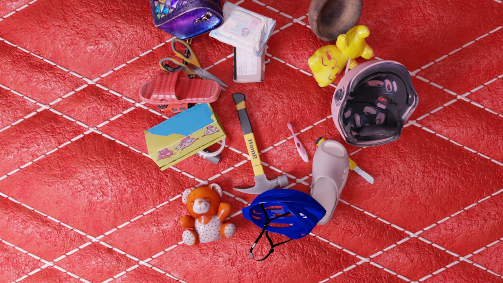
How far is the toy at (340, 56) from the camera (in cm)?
106.3
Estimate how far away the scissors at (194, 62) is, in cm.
110.5
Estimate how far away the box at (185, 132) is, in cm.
106.8
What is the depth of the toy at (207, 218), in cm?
108.9
